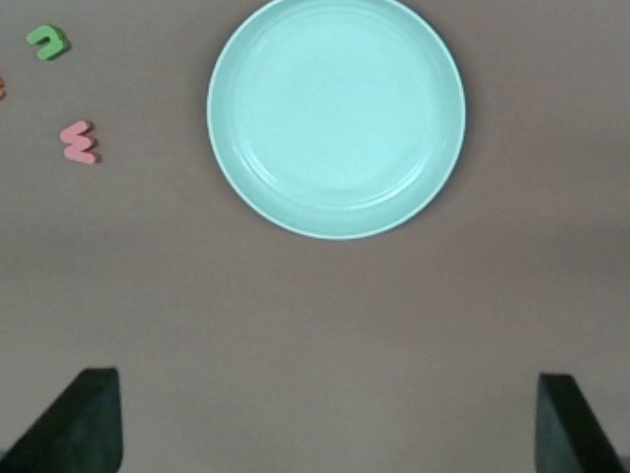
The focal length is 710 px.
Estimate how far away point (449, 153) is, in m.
0.55
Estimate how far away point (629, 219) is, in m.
0.58
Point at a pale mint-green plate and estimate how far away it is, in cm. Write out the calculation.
Pixel: (334, 101)
Endpoints: (245, 21), (427, 203)
Apparent size = √((427 - 245)² + (203 - 21)²) = 257 px
Real size ≈ 19.8 cm
Depth = focal length × real size / apparent size = 710 × 19.8 / 257 = 54.7 cm
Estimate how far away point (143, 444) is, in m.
0.64
